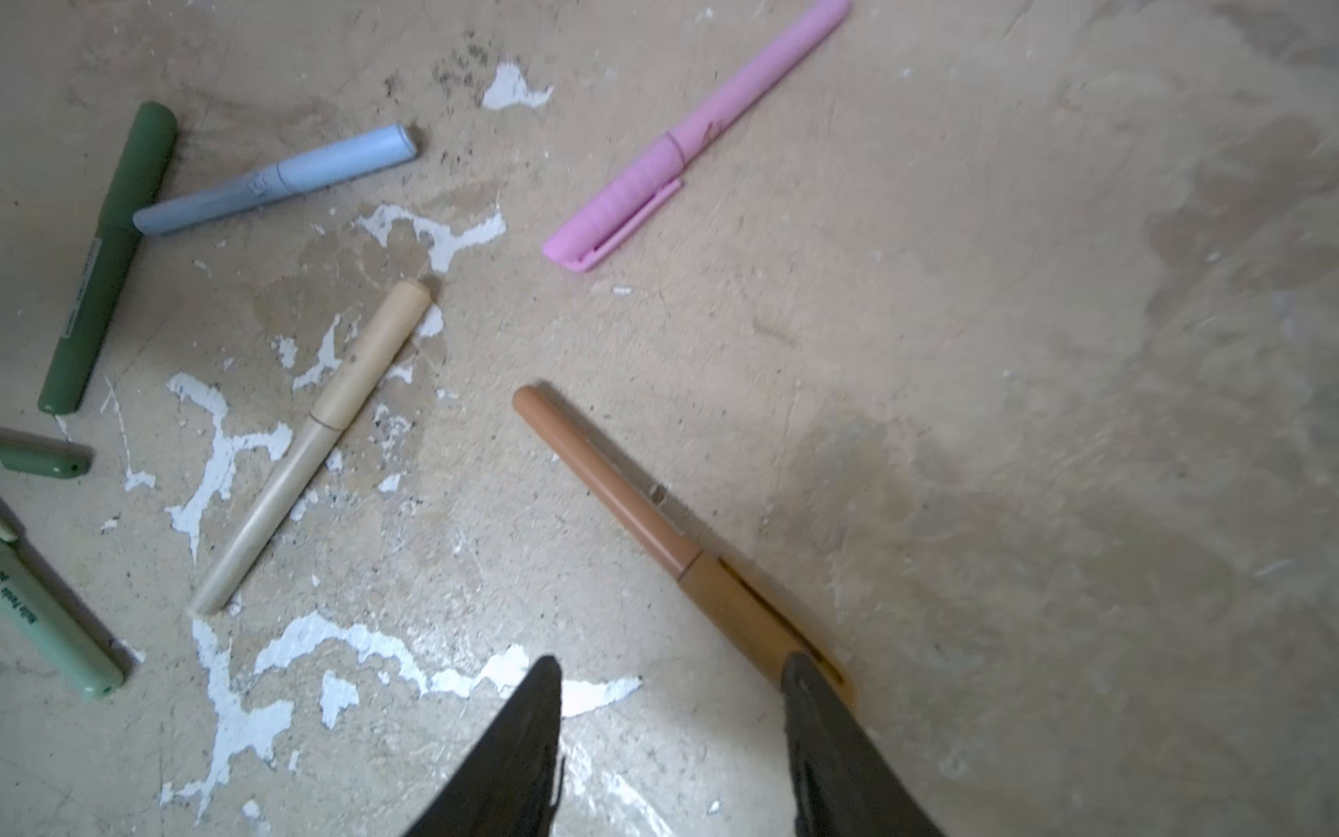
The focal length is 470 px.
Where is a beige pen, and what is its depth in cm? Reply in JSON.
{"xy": [383, 335], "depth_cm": 17.2}
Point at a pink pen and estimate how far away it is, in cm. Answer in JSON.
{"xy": [648, 181], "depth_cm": 16.4}
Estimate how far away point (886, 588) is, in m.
0.138
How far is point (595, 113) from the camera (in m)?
0.186
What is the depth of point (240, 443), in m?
0.188
